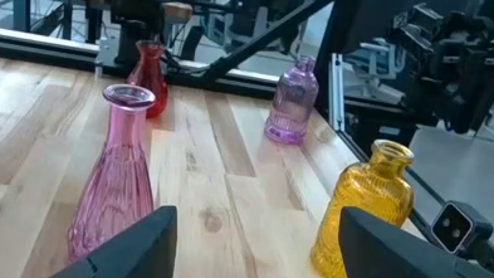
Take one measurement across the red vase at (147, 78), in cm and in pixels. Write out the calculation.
Physical span ≈ 5.0 cm
Edges: (127, 81), (162, 77)
Apparent span = √((162 - 127)² + (81 - 77)²) = 35 px
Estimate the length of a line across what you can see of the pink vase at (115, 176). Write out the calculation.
Physical span ≈ 4.2 cm
Edges: (91, 171), (150, 185)
Apparent span = √((150 - 91)² + (185 - 171)²) = 61 px
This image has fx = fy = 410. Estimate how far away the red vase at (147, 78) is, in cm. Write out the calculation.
Depth = focal length · physical span / apparent span = 410 · 5.0 / 35 = 58.6 cm
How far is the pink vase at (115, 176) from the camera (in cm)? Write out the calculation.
Depth = focal length · physical span / apparent span = 410 · 4.2 / 61 = 28.2 cm
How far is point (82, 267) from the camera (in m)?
0.070
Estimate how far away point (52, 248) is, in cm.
33.0
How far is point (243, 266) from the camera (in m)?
0.359
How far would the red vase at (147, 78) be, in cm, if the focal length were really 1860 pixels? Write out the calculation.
Depth = focal length · physical span / apparent span = 1860 · 5.0 / 35 = 265.7 cm
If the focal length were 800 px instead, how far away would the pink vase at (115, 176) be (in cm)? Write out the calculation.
Depth = focal length · physical span / apparent span = 800 · 4.2 / 61 = 55.1 cm
